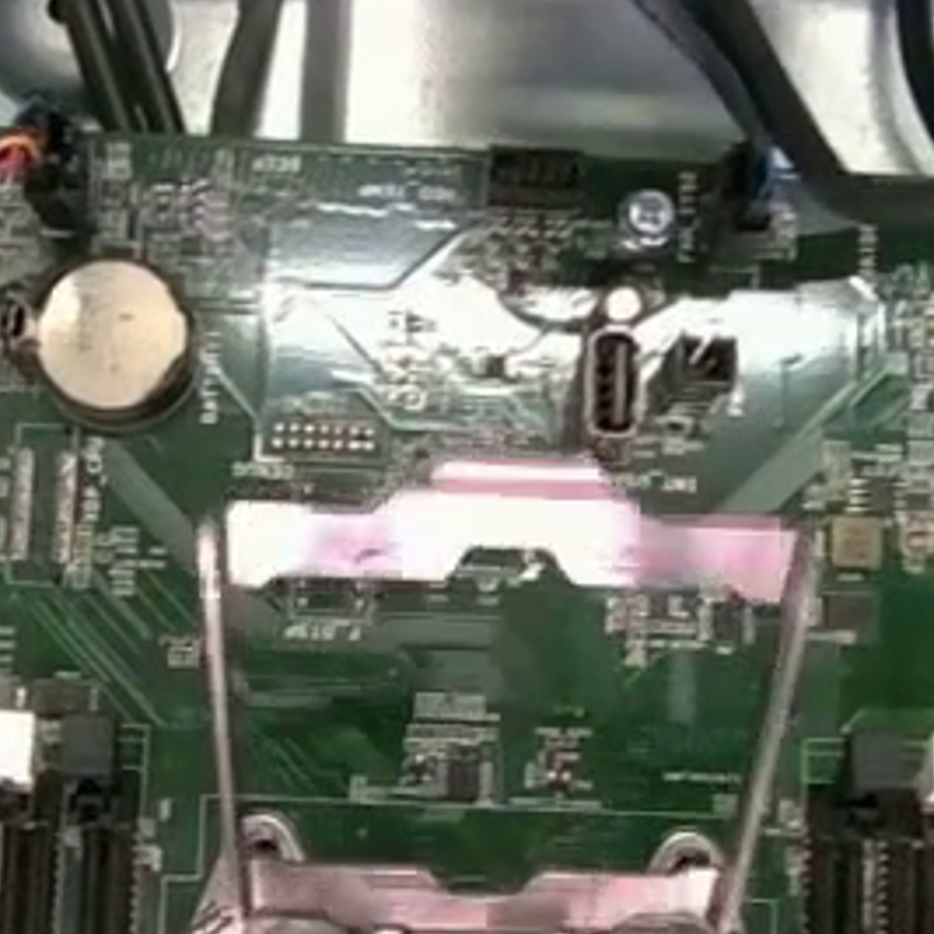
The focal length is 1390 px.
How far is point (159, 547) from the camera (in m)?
0.18
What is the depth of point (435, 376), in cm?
18.7
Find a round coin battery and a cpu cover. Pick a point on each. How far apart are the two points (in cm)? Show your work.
Round coin battery: pixel (99, 334), depth ≈ 18.0 cm
Cpu cover: pixel (519, 543), depth ≈ 18.5 cm
Difference in the image plane ≈ 6.1 cm
Depth difference = 18.5 − 18.0 = 0.5 cm
Straight-line distance = √(difference in the image plane² + depth difference²) = √(6.1² + 0.5²) = 6.1 cm
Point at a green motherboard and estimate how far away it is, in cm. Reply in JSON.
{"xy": [484, 711], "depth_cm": 18.3}
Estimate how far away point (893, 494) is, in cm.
18.8
